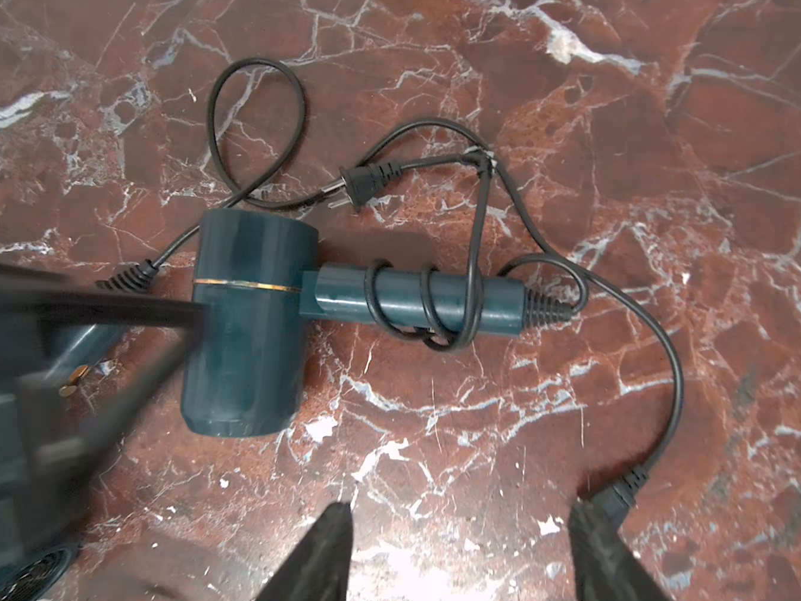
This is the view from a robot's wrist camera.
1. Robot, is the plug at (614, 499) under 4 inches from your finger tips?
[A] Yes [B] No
[B] No
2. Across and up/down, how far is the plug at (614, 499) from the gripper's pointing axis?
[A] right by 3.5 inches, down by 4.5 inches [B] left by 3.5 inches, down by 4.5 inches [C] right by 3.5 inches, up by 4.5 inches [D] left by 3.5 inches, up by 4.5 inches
[A] right by 3.5 inches, down by 4.5 inches
